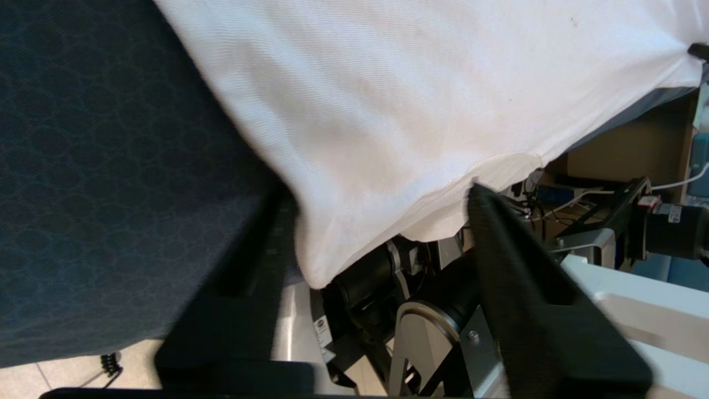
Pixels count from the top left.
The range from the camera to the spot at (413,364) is 549mm.
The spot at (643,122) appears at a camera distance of 1241mm.
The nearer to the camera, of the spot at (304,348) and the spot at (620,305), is the spot at (620,305).
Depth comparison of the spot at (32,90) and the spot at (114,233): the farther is the spot at (114,233).
